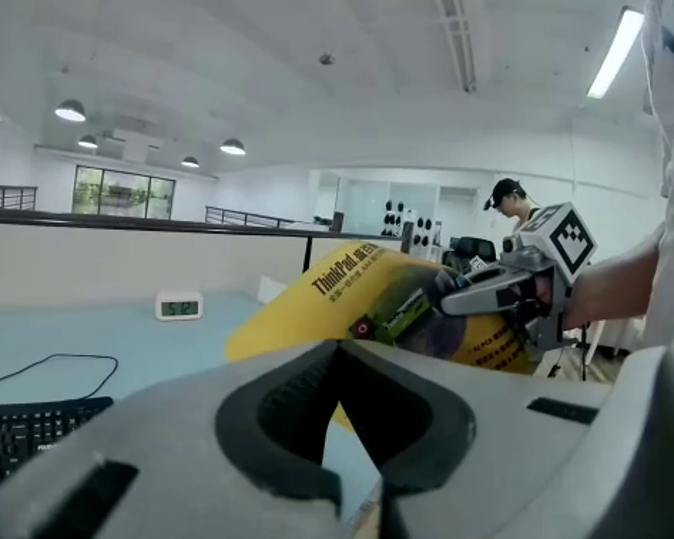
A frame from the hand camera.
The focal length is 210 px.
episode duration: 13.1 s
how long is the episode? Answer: 13.1 s
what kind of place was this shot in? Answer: It looks like a bright, white-walled indoor office or lab space with desks.
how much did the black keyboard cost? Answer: Can't tell from the photo.
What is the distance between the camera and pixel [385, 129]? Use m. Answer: ~3.10 meters
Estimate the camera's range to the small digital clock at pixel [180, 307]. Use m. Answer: ~0.55 meters
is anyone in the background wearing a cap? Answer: Yes, the person in the background has a dark cap on.
